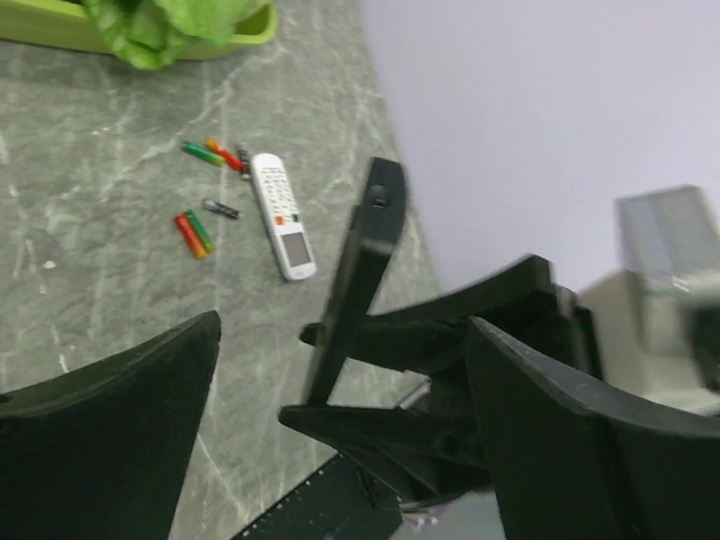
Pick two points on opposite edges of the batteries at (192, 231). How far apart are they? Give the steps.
Physical size: about 4.4 cm
Endpoints: (181, 214), (207, 255)
Apparent size = sqrt((207 - 181)^2 + (255 - 214)^2) = 49 px
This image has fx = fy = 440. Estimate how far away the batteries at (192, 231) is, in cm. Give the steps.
Depth = focal length * physical size / apparent size = 440 * 4.4 / 49 = 39.5 cm
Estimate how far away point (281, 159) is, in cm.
54.0
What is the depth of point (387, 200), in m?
0.119
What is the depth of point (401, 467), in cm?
20.3
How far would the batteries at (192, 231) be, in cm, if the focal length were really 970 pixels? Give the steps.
Depth = focal length * physical size / apparent size = 970 * 4.4 / 49 = 87.1 cm
